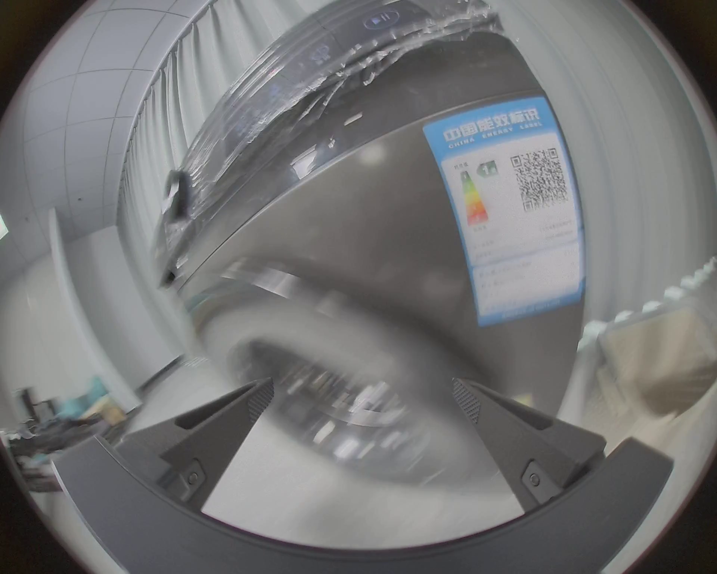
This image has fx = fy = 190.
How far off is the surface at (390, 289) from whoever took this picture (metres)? 0.144 metres.
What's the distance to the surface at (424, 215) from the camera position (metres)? 0.103 metres.
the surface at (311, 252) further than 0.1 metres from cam Yep.
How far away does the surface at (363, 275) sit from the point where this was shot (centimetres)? 14.8 centimetres.
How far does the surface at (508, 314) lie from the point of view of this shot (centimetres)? 10.9 centimetres.
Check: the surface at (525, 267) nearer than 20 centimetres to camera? Yep.
